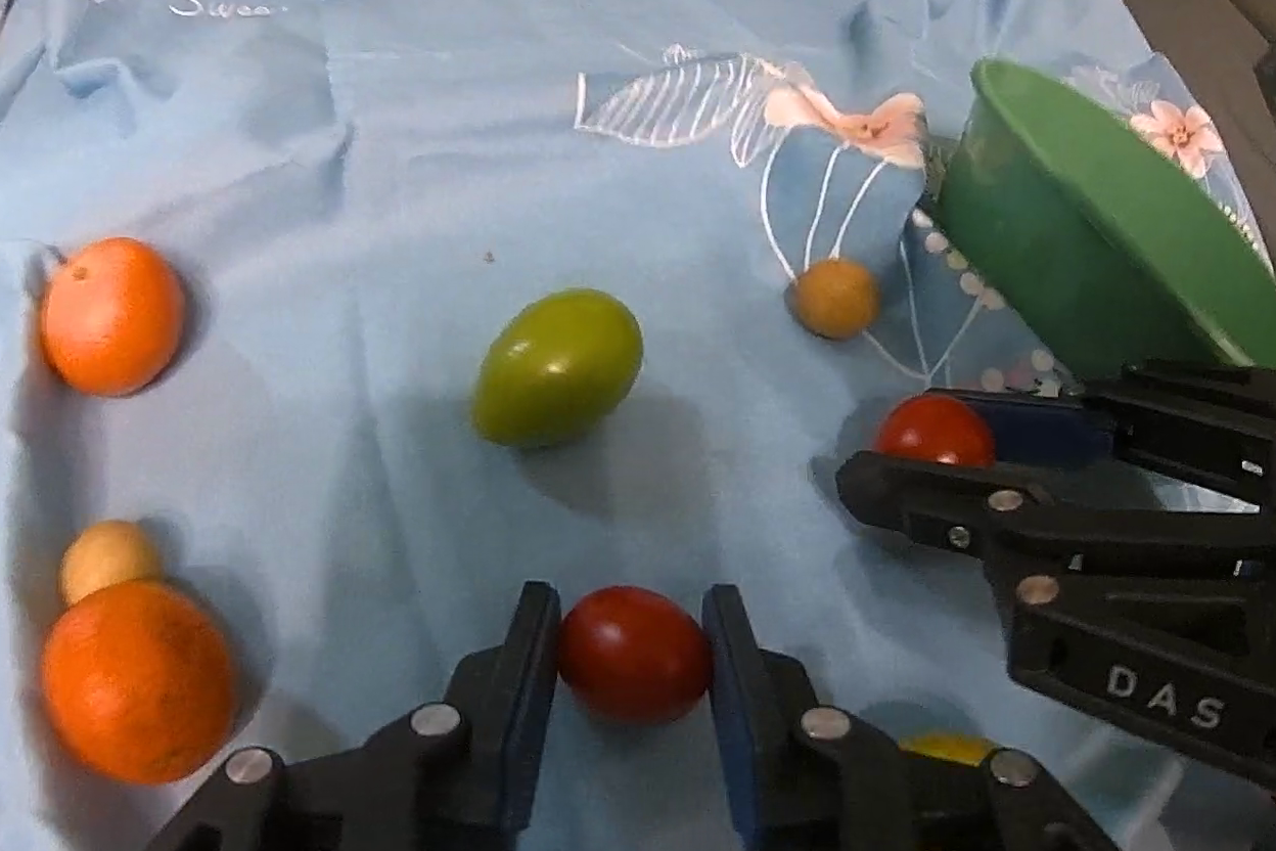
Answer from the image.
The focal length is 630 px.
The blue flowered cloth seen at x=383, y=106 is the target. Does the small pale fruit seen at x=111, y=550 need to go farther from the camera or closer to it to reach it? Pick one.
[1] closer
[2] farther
[2]
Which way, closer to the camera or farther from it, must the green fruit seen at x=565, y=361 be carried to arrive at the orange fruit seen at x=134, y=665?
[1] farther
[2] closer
[2]
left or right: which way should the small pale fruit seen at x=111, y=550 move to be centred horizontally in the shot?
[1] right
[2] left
[1]
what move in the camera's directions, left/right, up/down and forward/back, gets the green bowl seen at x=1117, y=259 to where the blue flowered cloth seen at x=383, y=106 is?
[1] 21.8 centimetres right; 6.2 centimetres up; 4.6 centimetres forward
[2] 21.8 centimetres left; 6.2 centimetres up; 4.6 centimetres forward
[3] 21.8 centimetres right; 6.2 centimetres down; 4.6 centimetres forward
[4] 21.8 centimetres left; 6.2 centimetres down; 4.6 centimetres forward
[2]
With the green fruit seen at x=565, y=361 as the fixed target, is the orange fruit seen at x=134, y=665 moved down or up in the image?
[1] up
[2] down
[1]
